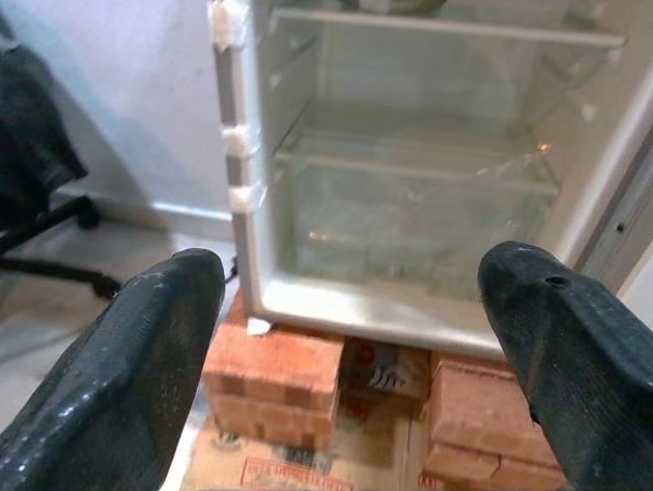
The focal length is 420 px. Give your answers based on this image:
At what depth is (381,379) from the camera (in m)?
0.84

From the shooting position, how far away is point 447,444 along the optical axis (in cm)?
61.9

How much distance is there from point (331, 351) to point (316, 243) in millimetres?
171

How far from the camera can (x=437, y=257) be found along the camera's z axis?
654 mm

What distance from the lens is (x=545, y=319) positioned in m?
0.07

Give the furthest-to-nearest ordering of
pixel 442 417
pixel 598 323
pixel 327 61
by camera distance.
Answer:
pixel 327 61 → pixel 442 417 → pixel 598 323

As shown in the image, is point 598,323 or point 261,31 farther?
point 261,31

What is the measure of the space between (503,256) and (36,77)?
90.7cm

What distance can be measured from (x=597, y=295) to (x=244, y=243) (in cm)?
53.6

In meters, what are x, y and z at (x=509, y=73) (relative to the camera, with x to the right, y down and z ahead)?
(0.302, -0.284, 0.692)

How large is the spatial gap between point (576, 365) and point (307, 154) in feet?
1.78

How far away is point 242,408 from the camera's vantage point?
682 mm

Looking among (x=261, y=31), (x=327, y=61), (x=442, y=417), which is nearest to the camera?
(x=261, y=31)

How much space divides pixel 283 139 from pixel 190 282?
0.56 meters

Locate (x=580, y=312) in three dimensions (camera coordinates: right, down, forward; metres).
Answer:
(0.040, 0.011, 0.066)

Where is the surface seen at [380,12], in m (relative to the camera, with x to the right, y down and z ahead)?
(0.060, -0.256, 0.464)

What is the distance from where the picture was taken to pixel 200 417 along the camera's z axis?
30.53 inches

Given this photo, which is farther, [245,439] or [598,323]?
[245,439]

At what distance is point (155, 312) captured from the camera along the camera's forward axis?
6.6cm

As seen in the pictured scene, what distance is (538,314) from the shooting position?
0.08 metres

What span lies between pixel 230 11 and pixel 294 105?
0.23 metres

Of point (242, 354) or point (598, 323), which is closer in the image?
point (598, 323)

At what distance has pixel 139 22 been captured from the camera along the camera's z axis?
0.85 meters
